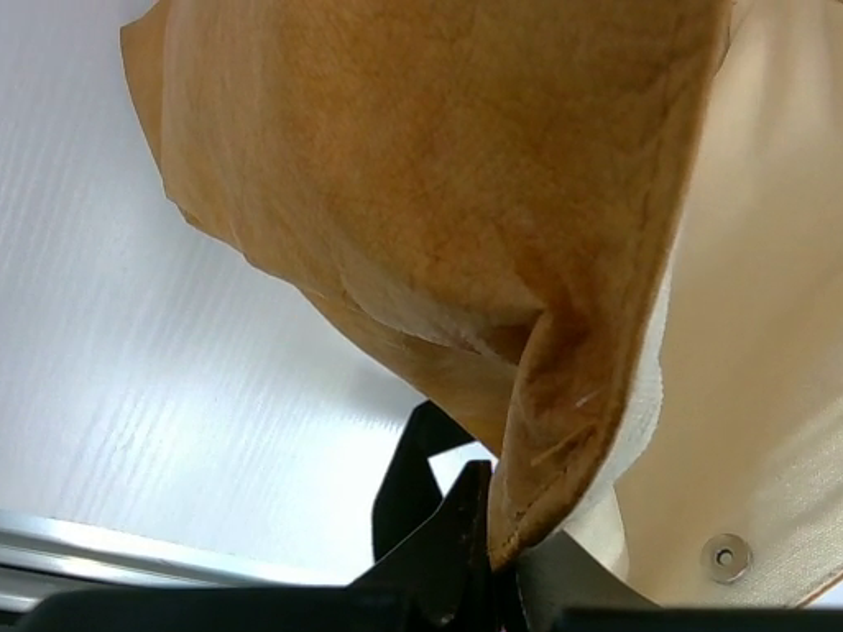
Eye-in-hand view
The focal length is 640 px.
Query: Give me the depth of the metal rivet at <728, 554>. Give it in cm. Answer in JSON.
Result: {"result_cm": 18.5}
Query: From this photo, how wide is the metal rivet at <728, 554> in cm? Answer in JSON.
Result: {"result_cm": 1.4}
